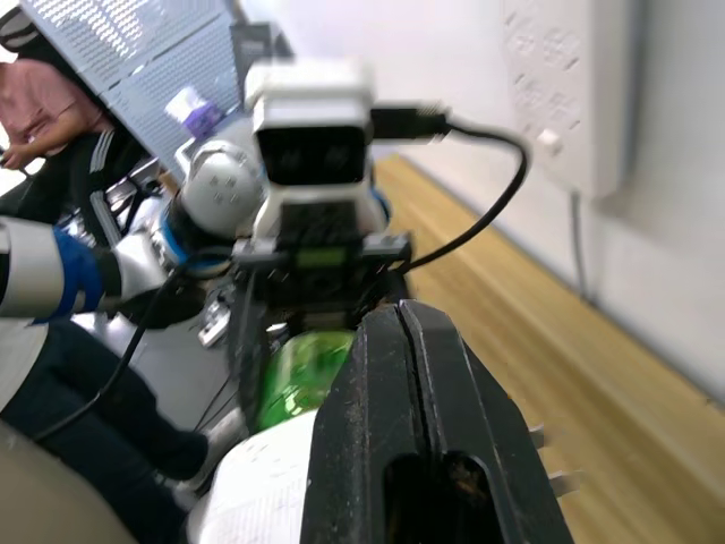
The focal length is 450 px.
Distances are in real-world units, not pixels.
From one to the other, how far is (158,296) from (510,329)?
1.085 feet

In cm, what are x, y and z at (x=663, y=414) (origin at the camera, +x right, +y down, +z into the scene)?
(23.9, 11.4, 35.2)

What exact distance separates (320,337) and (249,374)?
0.027 metres

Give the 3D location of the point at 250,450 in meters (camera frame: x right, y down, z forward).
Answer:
(-0.026, 0.042, 0.104)

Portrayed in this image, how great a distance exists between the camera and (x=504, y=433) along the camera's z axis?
6.3 cm

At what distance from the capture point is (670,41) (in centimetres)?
20.6

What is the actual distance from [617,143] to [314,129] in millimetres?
184

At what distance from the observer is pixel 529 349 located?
0.433m

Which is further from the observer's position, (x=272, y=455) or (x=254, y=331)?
(x=254, y=331)

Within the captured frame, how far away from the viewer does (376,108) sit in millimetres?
167

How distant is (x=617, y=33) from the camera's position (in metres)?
0.203

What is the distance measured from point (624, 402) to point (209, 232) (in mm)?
357

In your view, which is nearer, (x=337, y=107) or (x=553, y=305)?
(x=337, y=107)

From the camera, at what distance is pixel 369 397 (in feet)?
0.212

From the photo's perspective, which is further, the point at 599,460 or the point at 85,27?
the point at 85,27

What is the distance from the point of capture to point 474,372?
0.072m

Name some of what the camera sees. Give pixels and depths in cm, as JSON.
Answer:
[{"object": "heater", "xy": [261, 499], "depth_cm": 8.9}]

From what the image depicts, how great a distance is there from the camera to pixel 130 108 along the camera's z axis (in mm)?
1143
